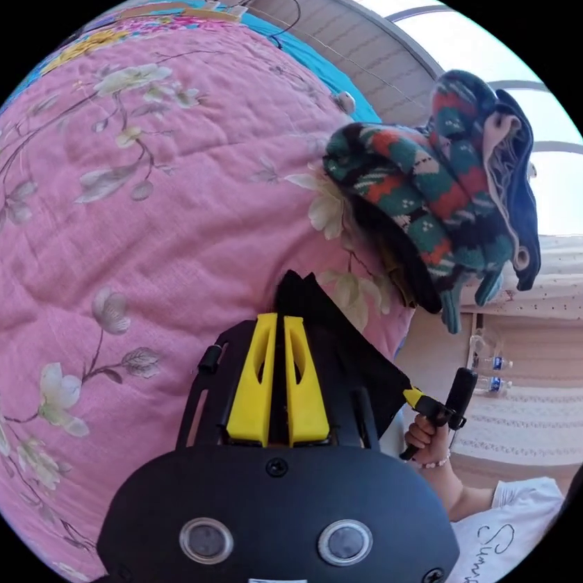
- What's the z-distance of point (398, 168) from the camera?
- About 21.2 cm.
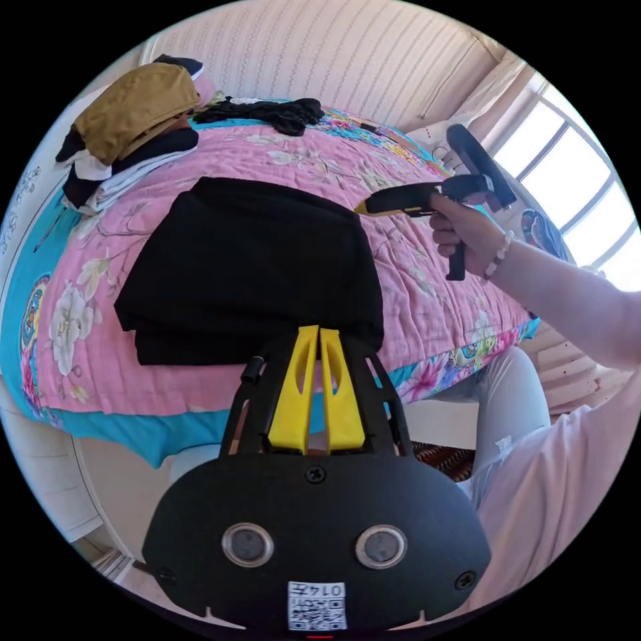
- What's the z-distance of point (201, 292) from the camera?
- About 18.1 cm.
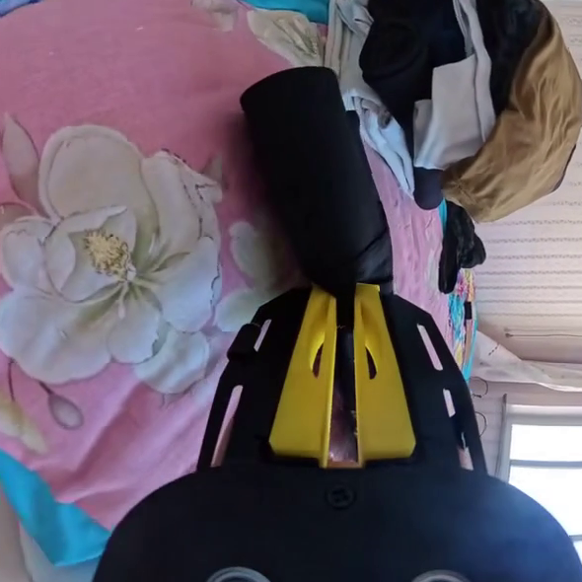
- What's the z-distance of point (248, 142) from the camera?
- About 18.0 cm.
